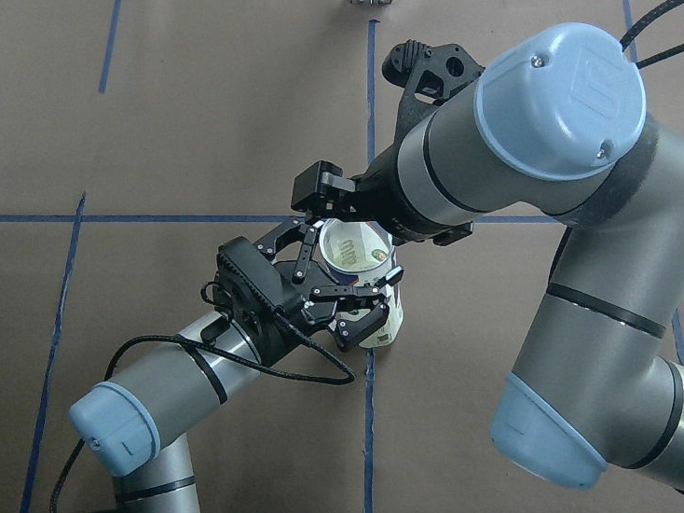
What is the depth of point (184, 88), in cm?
97.3
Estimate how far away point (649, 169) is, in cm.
35.5
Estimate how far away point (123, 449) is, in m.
0.52
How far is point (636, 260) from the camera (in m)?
0.37
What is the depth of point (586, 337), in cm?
37.6
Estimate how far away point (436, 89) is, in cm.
47.4
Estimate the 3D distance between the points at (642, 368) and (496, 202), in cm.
13.1
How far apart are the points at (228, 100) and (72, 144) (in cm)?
23.0
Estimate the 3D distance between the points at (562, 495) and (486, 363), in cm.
18.0
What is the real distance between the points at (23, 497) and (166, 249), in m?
0.35
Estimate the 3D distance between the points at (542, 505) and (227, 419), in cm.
39.1
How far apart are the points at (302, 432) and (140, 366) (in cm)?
28.8
